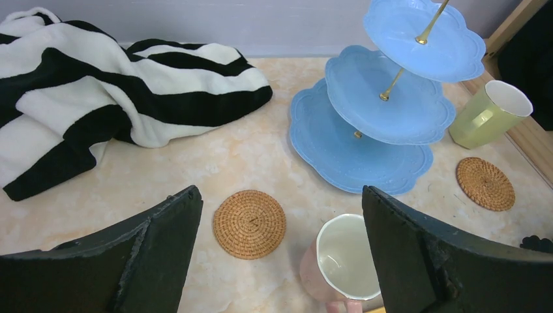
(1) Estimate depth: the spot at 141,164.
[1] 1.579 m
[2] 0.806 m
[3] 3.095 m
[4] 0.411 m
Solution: 4
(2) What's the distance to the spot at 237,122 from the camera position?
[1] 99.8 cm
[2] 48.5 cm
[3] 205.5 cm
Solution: 2
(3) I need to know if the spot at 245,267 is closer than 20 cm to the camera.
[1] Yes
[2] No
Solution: 2
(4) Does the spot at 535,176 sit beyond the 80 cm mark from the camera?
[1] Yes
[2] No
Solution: 2
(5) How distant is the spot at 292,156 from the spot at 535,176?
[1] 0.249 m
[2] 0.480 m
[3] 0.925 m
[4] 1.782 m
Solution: 2
